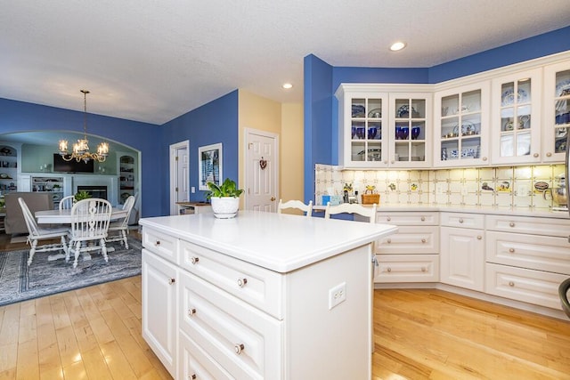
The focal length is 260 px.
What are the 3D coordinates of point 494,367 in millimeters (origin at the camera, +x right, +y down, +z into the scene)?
(1295, 1094, 1593)

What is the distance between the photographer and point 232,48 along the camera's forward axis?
9.39 feet

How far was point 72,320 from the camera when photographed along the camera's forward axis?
213 centimetres

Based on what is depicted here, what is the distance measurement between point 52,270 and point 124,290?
1363 mm

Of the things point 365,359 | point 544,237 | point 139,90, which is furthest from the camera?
point 139,90

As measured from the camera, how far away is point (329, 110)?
3.24 meters

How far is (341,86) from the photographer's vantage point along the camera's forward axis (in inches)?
120

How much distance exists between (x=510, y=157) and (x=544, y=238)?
0.82 m

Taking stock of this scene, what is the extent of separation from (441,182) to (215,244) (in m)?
3.08

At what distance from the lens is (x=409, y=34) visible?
2.53 meters

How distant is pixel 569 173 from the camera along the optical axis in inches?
32.1

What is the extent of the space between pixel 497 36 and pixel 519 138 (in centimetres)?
104

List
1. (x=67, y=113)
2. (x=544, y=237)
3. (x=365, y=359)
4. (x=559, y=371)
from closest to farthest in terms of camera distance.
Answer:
(x=365, y=359) < (x=559, y=371) < (x=544, y=237) < (x=67, y=113)

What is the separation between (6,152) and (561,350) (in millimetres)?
12035

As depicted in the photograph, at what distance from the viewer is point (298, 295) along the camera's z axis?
2.82 feet

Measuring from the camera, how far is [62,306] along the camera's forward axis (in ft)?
7.79

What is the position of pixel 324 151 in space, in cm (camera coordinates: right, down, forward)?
(48, -47, 315)

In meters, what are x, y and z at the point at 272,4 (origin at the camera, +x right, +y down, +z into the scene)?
(-0.10, -1.53, 2.13)

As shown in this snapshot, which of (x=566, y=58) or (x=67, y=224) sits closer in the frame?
(x=566, y=58)

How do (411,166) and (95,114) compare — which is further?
(95,114)

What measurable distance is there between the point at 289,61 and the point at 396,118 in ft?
4.78

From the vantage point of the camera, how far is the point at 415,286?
2789 mm

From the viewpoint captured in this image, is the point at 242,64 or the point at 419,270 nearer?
the point at 419,270
